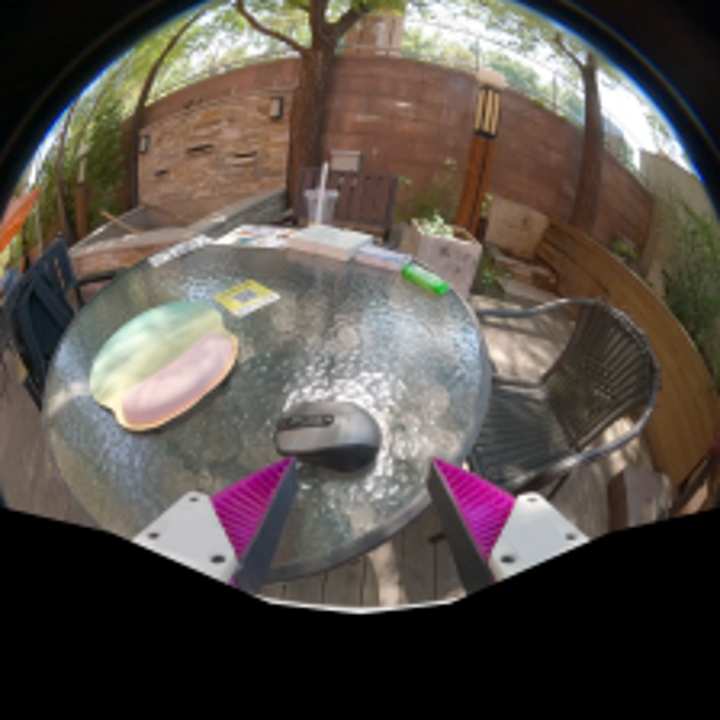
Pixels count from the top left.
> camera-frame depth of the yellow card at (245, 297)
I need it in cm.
41.5 centimetres
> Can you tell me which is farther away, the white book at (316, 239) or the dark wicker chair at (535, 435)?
the dark wicker chair
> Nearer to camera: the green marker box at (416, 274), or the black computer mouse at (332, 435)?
the black computer mouse
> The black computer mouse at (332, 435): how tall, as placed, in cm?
3.3 centimetres
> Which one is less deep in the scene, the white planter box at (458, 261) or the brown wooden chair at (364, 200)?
the brown wooden chair
